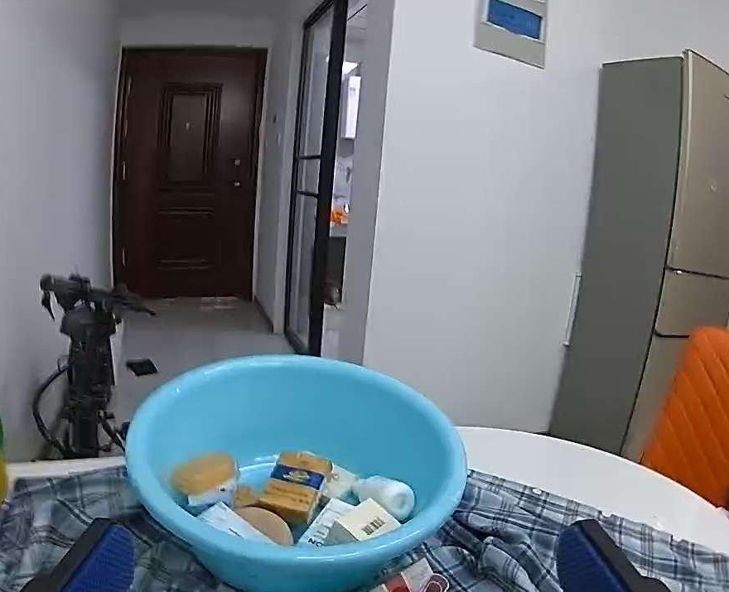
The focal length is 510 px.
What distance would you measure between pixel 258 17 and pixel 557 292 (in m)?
3.199

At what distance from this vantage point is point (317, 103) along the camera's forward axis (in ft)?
9.148

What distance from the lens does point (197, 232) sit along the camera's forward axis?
12.895 feet

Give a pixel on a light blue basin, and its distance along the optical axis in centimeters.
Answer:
(298, 396), 55.9 centimeters

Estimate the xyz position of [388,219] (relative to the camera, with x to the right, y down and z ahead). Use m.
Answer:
(0.084, -0.262, 1.730)

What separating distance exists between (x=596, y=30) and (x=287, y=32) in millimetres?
2330

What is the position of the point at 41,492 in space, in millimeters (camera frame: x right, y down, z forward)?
(-335, 191, 420)

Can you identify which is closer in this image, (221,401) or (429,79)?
(221,401)

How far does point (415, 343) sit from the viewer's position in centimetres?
187.4

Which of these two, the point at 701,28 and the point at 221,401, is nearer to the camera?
the point at 221,401

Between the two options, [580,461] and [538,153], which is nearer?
[580,461]

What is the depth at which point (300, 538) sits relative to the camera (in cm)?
44.1

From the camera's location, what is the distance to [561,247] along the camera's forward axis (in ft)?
6.467

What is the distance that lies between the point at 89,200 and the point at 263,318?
5.125ft

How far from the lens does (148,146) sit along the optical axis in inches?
143.01

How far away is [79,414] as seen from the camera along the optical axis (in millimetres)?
1034

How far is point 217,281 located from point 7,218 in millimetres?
2704

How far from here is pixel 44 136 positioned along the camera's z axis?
5.662ft
